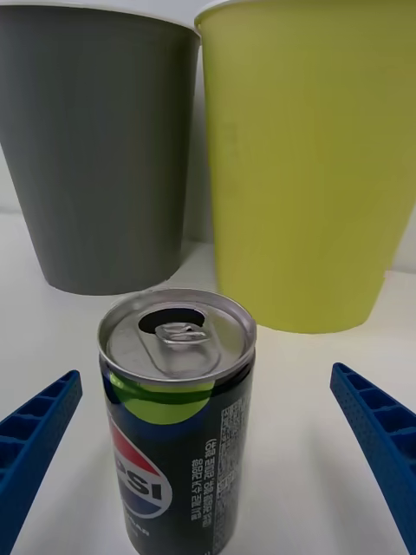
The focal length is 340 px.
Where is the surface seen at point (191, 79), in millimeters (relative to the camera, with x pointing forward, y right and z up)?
(301, -12, 179)

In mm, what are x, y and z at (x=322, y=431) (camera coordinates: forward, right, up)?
(201, 70, -90)

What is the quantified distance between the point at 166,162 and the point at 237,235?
0.100 meters

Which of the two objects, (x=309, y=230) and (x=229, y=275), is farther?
(x=229, y=275)

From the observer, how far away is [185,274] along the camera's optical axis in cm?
39.5

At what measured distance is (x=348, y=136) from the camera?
0.682 feet

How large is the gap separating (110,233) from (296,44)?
20.6 centimetres

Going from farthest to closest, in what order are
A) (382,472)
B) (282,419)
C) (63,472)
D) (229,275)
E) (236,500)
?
(229,275)
(282,419)
(63,472)
(236,500)
(382,472)

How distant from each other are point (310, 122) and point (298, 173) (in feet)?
0.105

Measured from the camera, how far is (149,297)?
5.19 inches

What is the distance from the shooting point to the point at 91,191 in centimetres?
28.9

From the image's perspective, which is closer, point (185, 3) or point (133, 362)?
point (133, 362)

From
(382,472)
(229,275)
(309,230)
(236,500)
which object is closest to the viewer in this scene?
(382,472)

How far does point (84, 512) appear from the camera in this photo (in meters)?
0.157

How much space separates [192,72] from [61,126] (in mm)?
127

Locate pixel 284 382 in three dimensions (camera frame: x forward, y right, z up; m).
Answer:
(0.238, 0.056, -0.072)

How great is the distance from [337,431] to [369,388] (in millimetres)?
98

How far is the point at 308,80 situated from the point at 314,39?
0.77 inches

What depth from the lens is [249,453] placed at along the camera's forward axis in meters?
0.187

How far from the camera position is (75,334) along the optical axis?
0.929ft

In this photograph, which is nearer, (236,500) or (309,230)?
(236,500)

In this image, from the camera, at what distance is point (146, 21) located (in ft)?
0.777

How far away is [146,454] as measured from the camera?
0.347 ft
